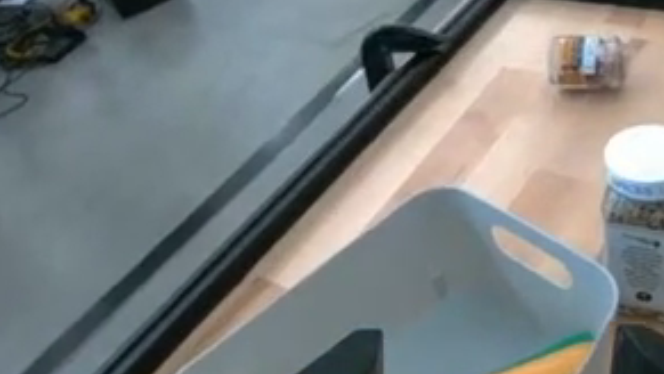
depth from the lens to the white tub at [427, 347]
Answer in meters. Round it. Depth: 0.43 m.
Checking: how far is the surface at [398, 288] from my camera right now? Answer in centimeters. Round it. 43 cm from the camera.
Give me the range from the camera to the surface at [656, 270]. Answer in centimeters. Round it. Somewhere near 37 cm.
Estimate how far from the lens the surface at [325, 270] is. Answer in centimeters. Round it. Somewhere near 40 cm.
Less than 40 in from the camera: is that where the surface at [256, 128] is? No
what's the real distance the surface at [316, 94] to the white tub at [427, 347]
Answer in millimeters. Roughly 1952 mm in a straight line.
